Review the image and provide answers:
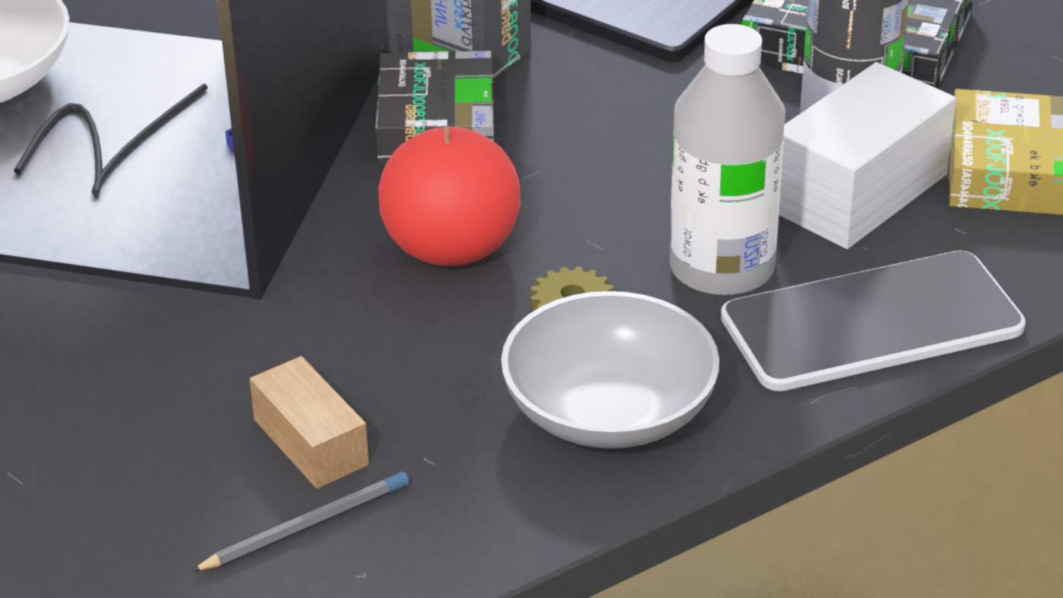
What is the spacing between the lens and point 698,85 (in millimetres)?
1242

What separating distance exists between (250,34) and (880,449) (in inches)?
15.75

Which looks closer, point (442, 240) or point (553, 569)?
point (553, 569)

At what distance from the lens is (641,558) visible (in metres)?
1.162

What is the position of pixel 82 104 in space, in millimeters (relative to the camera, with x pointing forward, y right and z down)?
(1447, -281, -122)

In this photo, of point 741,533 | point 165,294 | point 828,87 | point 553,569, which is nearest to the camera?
point 553,569

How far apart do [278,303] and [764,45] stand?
37.7 centimetres

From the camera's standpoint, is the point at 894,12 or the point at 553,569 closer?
the point at 553,569

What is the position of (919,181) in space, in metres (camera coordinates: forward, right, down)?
(1.363, 0.229, -0.069)

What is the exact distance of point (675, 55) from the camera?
1.483 metres

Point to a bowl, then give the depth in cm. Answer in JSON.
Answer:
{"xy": [610, 368], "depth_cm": 124.4}

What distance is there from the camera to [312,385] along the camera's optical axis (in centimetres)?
119.8

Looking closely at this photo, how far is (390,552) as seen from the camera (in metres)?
1.142

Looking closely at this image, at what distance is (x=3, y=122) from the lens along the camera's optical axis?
4.698 ft

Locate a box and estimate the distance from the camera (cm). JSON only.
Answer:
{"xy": [432, 95], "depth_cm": 141.0}

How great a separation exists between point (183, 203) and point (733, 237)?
0.330 metres

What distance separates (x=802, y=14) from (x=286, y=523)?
20.63 inches

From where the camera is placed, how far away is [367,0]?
1.428m

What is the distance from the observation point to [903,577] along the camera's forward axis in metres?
1.960
